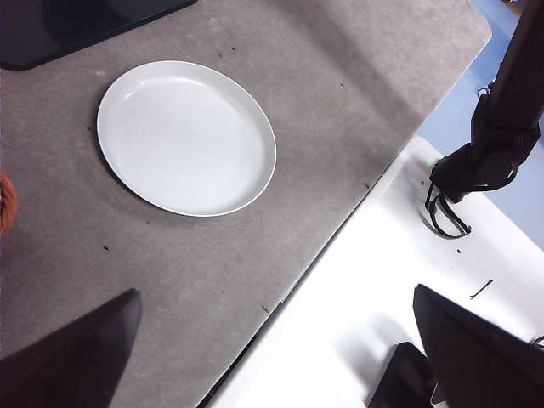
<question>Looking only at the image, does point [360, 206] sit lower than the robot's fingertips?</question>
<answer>No.</answer>
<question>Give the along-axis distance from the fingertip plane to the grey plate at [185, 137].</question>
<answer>It's 31.1 centimetres.</answer>
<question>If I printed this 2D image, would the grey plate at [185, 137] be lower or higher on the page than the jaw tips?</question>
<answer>The grey plate at [185, 137] is higher in the 2D image.</answer>
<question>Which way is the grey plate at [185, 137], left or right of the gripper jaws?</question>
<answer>The grey plate at [185, 137]? left.</answer>
